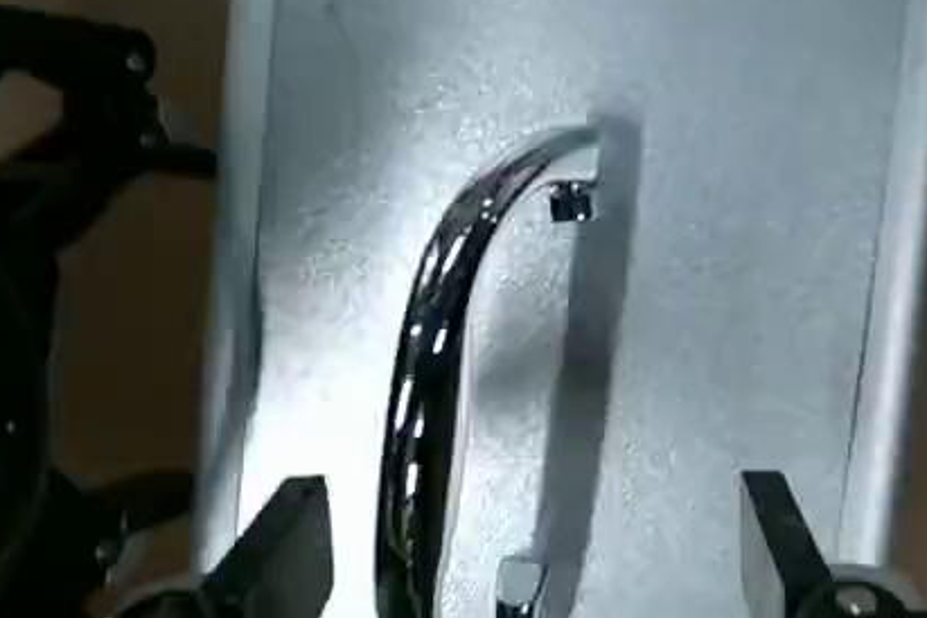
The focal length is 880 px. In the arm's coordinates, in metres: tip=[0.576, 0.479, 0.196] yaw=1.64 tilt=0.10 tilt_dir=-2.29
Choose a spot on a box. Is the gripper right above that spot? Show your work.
Box: pixel (587, 95)
Going straight down, the gripper lands at: (564, 424)
Error right in the image ≈ 0.006 m
Error up in the image ≈ 0.074 m
Image right, in the arm's axes = (cos(yaw), sin(yaw)) = (cos(1.64), sin(1.64)) = (-0.069, 0.998)
Image up, in the arm's axes = (-sin(yaw), cos(yaw)) = (-0.998, -0.069)
Move = error right × image right + error up × image up = 0.006 × (-0.069, 0.998) + 0.074 × (-0.998, -0.069) = (-0.074, 0.001) m
New position = tip + move = (0.576, 0.479) + (-0.074, 0.001) = (0.502, 0.480) m
Distance to move = √((-0.074)² + 0.001²) = 0.074 m
Lined up (within 0.02 m)? 0.074 ≥ 0.02, so no
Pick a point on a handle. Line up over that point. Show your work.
Handle: pixel (456, 389)
Going straight down, the gripper lands at: (564, 424)
Error right in the image ≈ -0.017 m
Error up in the image ≈ 0.017 m
Image right, in the arm's axes = (cos(yaw), sin(yaw)) = (cos(1.64), sin(1.64)) = (-0.069, 0.998)
Image up, in the arm's axes = (-sin(yaw), cos(yaw)) = (-0.998, -0.069)
Move = error right × image right + error up × image up = -0.017 × (-0.069, 0.998) + 0.017 × (-0.998, -0.069) = (-0.016, -0.018) m
New position = tip + move = (0.576, 0.479) + (-0.016, -0.018) = (0.560, 0.461) m
Distance to move = √((-0.016)² + (-0.018)²) = 0.024 m
Lined up before the move (within 0.02 m)? 0.024 ≥ 0.02, so no
